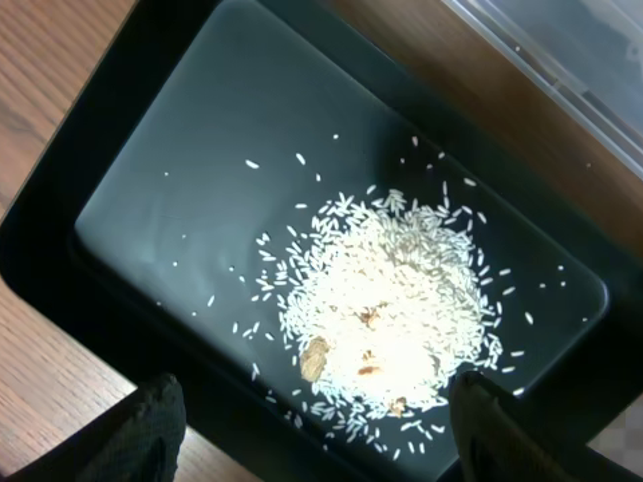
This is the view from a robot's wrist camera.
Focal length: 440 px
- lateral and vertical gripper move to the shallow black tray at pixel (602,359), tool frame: Right: 0.143 m; down: 0.073 m
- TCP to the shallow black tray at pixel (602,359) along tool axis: 0.094 m
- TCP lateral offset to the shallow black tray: Right: 0.143 m
